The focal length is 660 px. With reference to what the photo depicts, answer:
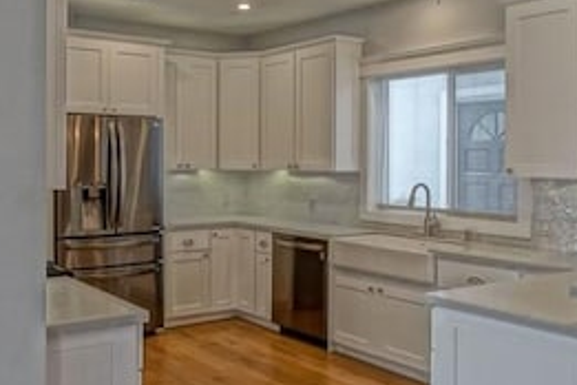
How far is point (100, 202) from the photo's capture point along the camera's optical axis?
16.9 ft

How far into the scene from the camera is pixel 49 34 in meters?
2.16

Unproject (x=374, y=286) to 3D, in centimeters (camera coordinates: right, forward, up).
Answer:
(57, 506, -65)

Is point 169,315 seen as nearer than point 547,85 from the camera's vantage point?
No

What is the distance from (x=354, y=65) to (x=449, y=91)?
827 millimetres

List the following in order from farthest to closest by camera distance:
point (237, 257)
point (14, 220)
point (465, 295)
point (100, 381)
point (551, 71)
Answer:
point (237, 257) > point (551, 71) > point (465, 295) > point (100, 381) > point (14, 220)

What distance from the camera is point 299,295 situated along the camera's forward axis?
5607mm

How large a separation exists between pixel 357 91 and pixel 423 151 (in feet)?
2.40

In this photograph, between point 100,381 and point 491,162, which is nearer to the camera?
point 100,381

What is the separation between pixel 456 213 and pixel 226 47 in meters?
2.97

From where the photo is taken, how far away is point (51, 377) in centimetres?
230

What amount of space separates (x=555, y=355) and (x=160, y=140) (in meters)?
3.69

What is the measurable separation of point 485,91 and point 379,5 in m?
1.16

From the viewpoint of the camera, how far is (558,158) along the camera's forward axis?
4340mm

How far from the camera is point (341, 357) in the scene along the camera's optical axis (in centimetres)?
529

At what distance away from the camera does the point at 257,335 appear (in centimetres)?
579

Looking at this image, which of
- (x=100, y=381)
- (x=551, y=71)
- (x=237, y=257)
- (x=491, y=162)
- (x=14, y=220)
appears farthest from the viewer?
(x=237, y=257)

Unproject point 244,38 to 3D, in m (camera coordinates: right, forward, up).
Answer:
(-0.50, 6.97, 1.65)

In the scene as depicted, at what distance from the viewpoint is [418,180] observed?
18.5 feet

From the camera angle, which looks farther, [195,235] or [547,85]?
[195,235]

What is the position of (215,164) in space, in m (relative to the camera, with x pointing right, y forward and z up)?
(-0.73, 6.36, 0.28)

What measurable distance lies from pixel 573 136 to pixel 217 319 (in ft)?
11.0

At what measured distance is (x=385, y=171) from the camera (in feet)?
19.2
